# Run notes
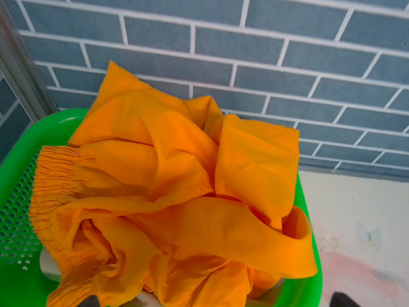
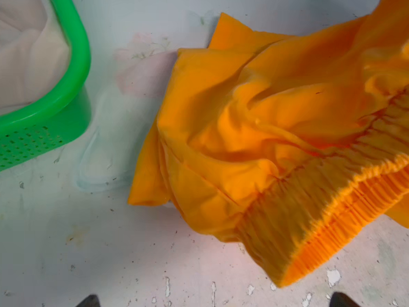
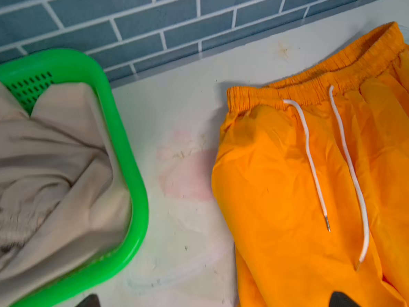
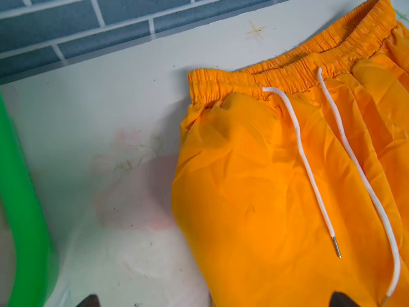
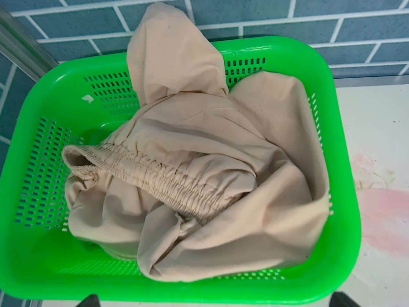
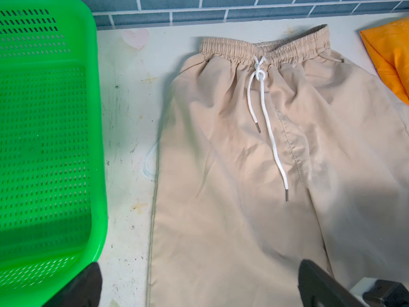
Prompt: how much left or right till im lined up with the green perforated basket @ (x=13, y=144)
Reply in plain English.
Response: Lining my fingers up with the green perforated basket @ (x=13, y=144) takes a sideways move of 11.3 inches to the left.

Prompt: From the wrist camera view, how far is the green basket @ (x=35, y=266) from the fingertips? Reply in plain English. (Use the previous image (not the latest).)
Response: The distance from the fingertips to the green basket @ (x=35, y=266) is 10.4 inches.

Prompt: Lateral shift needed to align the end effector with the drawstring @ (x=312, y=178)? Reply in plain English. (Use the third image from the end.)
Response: Measured left/right from the fingertips, the drawstring @ (x=312, y=178) sits 4.2 inches to the right.

